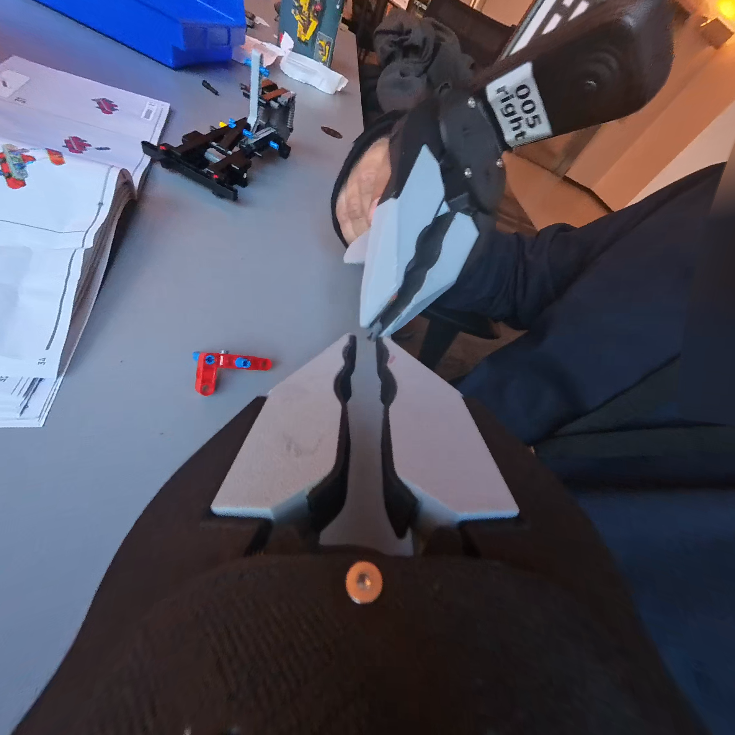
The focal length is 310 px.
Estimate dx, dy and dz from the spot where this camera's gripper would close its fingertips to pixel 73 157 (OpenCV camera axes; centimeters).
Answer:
(-18.7, -11.9, 4.5)

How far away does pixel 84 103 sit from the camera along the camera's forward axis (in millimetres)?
290

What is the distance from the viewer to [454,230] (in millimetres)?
180

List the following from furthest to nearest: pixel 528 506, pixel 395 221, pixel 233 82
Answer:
pixel 233 82
pixel 395 221
pixel 528 506

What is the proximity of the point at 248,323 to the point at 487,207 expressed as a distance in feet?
0.571

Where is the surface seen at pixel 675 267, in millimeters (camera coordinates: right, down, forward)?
(222, -73, 223)

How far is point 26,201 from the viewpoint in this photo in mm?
178

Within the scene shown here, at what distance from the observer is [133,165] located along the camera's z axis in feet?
0.850

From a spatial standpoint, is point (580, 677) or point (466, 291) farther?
point (466, 291)

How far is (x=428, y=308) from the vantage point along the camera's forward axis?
446 mm

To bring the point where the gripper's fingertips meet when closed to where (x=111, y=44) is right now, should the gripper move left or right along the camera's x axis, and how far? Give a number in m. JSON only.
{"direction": "left", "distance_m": 0.323}

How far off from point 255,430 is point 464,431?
2.22 inches

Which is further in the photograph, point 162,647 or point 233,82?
point 233,82

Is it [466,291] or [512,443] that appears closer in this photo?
[512,443]

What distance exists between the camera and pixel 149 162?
0.885 ft

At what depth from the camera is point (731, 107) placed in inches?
83.58

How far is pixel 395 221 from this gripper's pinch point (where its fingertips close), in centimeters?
5.9

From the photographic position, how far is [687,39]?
3.696 m

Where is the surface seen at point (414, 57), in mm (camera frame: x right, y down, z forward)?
(152, -994, 989)

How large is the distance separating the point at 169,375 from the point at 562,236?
438mm

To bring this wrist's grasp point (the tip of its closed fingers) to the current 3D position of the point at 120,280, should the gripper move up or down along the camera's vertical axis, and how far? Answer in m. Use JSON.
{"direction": "up", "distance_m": 0.040}

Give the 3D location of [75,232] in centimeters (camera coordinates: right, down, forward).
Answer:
(-17.2, -7.9, 18.1)

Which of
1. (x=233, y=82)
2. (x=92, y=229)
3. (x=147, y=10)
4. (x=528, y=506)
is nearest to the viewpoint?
(x=528, y=506)

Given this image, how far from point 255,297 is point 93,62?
0.383 metres

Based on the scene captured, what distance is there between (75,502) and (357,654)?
5.73 inches

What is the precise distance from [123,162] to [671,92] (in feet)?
20.753

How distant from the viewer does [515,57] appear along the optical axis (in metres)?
0.167
